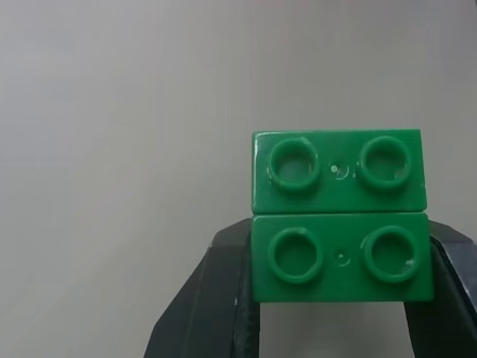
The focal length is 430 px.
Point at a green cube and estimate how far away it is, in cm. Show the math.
Pixel: (313, 257)
Edges: (251, 259), (429, 256)
Apparent size = sqrt((429 - 251)**2 + (259 - 256)**2) = 178 px
Actual size ~ 3.3 cm
Depth = focal length * actual size / apparent size = 430 * 3.3 / 178 = 8.0 cm
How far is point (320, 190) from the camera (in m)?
0.08
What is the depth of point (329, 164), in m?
0.08
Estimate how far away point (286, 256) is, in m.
0.08
